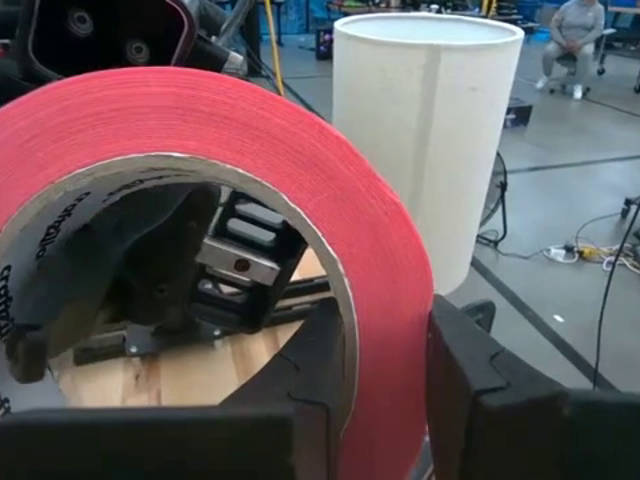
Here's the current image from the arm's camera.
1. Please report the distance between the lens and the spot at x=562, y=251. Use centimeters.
Roughly 242.2cm
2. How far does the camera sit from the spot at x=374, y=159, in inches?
Roughly 14.4in
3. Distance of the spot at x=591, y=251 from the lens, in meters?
Roughly 2.405m
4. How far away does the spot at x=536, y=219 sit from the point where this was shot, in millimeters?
Roughly 2775mm
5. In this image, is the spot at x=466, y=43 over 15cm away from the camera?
Yes
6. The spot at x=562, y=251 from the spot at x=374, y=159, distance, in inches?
Roughly 96.8in
